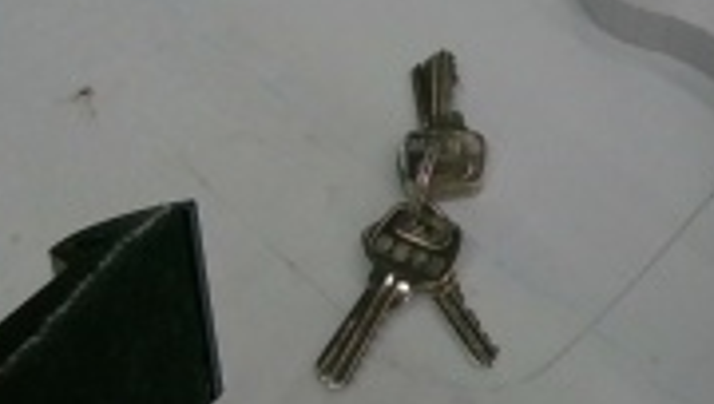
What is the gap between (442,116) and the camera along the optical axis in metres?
0.252

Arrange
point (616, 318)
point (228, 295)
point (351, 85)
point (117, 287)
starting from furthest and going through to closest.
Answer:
point (351, 85) > point (228, 295) > point (616, 318) > point (117, 287)

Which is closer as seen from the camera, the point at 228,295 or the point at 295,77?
the point at 228,295

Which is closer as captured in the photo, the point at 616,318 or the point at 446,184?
the point at 616,318

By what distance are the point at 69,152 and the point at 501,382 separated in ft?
0.476

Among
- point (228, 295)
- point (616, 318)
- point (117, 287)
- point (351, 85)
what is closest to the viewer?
point (117, 287)

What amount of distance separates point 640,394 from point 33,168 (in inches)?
7.18

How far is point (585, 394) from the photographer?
20.3cm

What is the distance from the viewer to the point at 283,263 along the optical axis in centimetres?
23.7

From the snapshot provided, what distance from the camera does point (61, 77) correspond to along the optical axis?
11.35 inches

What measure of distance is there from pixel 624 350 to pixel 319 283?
0.081m

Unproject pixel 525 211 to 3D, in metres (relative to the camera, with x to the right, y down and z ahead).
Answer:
(0.047, 0.003, 0.234)

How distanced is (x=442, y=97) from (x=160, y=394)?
0.183 meters

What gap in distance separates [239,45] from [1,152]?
7.5 cm

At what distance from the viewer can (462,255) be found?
0.230 metres

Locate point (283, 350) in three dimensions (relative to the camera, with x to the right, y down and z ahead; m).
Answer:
(-0.017, 0.037, 0.223)

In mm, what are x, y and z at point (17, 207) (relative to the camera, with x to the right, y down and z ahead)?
(-92, 2, 262)

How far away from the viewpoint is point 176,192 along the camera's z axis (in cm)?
25.6

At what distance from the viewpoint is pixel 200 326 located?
9.3 centimetres

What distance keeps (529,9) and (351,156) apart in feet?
0.259

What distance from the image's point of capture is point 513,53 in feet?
0.875

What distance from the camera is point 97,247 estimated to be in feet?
0.272
